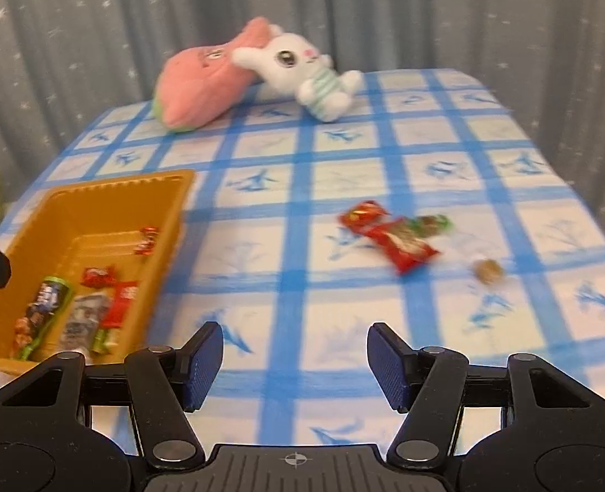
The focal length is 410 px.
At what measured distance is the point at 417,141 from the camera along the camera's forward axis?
1.820 ft

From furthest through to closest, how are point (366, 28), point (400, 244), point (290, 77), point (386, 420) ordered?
point (366, 28) > point (290, 77) > point (400, 244) > point (386, 420)

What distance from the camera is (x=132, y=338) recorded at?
298mm

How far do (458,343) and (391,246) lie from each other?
0.111 meters

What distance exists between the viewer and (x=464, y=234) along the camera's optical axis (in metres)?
0.411

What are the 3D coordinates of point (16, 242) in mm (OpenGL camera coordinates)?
(-328, 2, -396)

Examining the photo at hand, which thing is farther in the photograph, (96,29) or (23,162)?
(23,162)

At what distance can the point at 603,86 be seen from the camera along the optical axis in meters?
0.817

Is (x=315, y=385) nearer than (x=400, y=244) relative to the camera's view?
Yes

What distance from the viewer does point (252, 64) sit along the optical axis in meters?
0.571

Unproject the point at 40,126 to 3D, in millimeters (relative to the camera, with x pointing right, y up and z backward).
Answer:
(-698, 314, -911)

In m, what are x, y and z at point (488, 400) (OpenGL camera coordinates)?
(0.042, -0.035, -0.082)

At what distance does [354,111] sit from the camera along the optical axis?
0.655 metres

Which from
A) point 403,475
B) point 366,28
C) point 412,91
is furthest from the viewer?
point 366,28

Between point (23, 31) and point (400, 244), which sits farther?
point (23, 31)

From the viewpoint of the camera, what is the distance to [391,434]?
27.0cm

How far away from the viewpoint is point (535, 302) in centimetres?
33.2

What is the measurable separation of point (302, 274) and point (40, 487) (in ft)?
1.184

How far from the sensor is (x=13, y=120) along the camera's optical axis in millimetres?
921

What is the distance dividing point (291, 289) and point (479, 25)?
746mm

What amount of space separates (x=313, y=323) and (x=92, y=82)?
854mm

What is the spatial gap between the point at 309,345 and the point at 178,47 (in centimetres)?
76.4

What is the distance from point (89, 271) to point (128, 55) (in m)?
0.626
